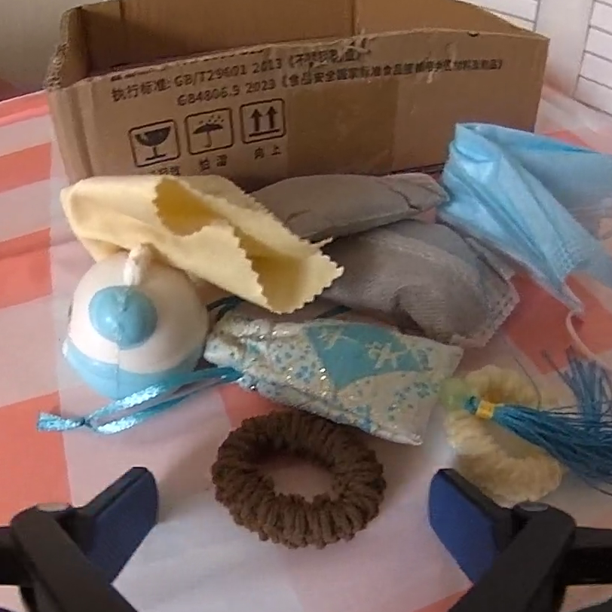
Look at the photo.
Measure the straight-line distance from the blue tassel at (603, 442) to the white-blue round toy at (139, 316). (Unit: centimetres)
14.6
I'm about to grab the brown hair scrunchie. How wide is it (centimetres)?
4.8
Q: distance between the brown hair scrunchie at (281, 517) and the yellow cloth at (214, 231) (centimetres)?
8.4
